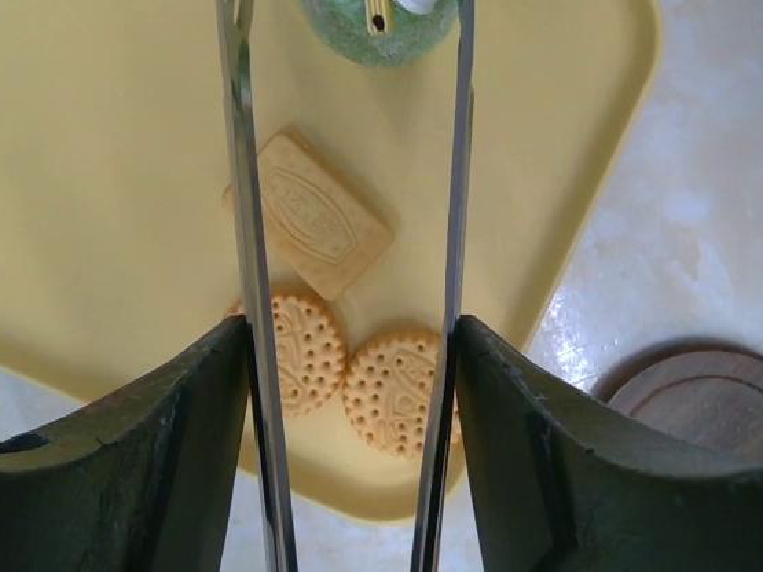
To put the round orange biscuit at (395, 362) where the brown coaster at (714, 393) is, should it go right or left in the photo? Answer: right
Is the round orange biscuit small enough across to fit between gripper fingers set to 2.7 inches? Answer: yes
